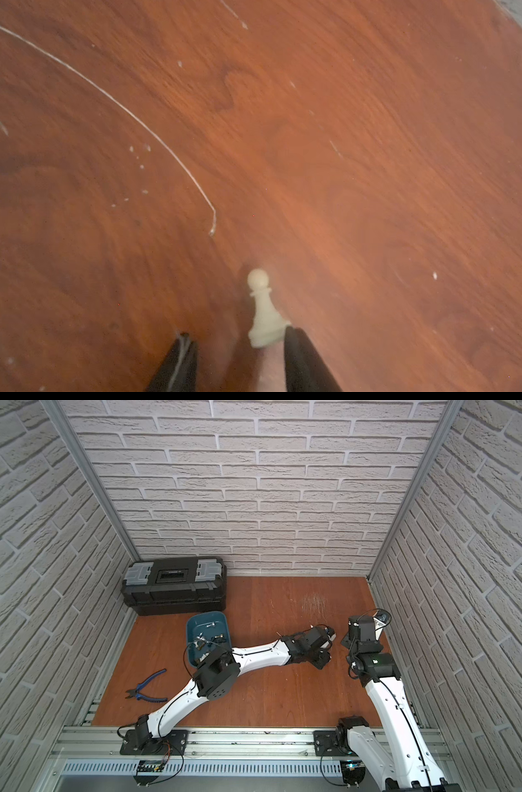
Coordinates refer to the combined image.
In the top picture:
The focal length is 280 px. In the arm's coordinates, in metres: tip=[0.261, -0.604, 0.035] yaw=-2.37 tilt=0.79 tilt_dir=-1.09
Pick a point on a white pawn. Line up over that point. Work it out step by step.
White pawn: at (263, 309)
Where the gripper would land: (237, 330)
Offset right in the picture: about 0.008 m
Offset up in the picture: about 0.007 m
Picture right, in the arm's axes = (cos(yaw), sin(yaw)) = (cos(-2.37), sin(-2.37)) = (-0.717, -0.697)
Picture up, in the arm's axes = (-sin(yaw), cos(yaw)) = (0.697, -0.717)
Move = offset right * picture right + offset up * picture up = 0.008 * (-0.717, -0.697) + 0.007 * (0.697, -0.717) = (-0.001, -0.011) m
Goal = tip + move = (0.261, -0.604) + (-0.001, -0.011) = (0.260, -0.615) m
Distance to move = sqrt((-0.001)^2 + (-0.011)^2) = 0.011 m
Lined up before moving (within 0.02 m)? 0.011 < 0.02, so yes
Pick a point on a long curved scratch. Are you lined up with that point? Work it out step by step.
Long curved scratch: at (108, 95)
Where the gripper would land: (237, 330)
Offset right in the picture: about -0.053 m
Offset up in the picture: about 0.081 m
Picture right, in the arm's axes = (cos(yaw), sin(yaw)) = (cos(-2.37), sin(-2.37)) = (-0.717, -0.697)
Picture up, in the arm's axes = (-sin(yaw), cos(yaw)) = (0.697, -0.717)
Move = offset right * picture right + offset up * picture up = -0.053 * (-0.717, -0.697) + 0.081 * (0.697, -0.717) = (0.094, -0.021) m
Goal = tip + move = (0.261, -0.604) + (0.094, -0.021) = (0.355, -0.625) m
Distance to move = sqrt(0.094^2 + (-0.021)^2) = 0.096 m
Lined up (within 0.02 m)? 0.096 >= 0.02, so no
